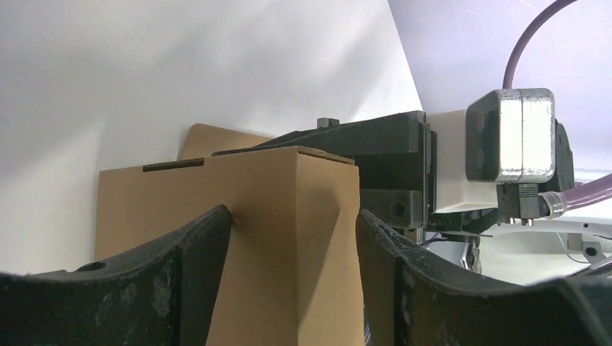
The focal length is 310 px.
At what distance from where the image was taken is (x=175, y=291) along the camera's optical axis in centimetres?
8.5

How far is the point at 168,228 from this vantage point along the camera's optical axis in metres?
0.167

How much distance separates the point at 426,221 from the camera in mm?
173

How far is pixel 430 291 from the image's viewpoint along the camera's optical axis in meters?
0.061

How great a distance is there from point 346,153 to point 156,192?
0.360 feet

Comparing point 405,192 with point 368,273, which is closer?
point 368,273

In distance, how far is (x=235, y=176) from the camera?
14.2 centimetres

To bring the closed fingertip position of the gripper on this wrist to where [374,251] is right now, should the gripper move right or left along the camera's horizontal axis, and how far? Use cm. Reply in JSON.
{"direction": "right", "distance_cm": 3.0}

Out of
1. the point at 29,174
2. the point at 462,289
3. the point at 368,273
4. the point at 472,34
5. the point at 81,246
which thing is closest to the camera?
the point at 462,289

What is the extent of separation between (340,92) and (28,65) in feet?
1.193

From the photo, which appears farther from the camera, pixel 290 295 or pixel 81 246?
pixel 81 246

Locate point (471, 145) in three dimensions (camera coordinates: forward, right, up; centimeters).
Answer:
(15.9, 8.5, 1.5)

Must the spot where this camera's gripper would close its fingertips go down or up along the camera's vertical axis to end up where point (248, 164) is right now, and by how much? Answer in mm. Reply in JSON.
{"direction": "up", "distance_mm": 22}

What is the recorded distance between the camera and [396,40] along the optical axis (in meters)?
0.639

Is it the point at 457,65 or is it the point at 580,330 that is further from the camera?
the point at 457,65

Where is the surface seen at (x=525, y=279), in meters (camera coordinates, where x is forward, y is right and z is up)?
(1.059, 0.759, -0.359)

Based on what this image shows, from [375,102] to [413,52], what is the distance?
25.6cm

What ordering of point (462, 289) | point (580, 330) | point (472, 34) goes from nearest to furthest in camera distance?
1. point (580, 330)
2. point (462, 289)
3. point (472, 34)

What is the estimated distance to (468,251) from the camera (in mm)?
914

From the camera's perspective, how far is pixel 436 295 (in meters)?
0.058

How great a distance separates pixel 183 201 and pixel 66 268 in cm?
13.1

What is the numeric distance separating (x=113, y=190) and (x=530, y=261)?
1.258 m

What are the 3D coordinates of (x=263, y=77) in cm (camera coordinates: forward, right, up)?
(36.0, -4.9, 11.3)

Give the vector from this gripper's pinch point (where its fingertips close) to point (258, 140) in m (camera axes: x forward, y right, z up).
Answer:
(0.201, -0.046, 0.056)

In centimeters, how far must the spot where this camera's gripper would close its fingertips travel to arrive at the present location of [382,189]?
5.7

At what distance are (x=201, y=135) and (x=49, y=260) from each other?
5.91 inches

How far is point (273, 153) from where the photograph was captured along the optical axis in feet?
0.433
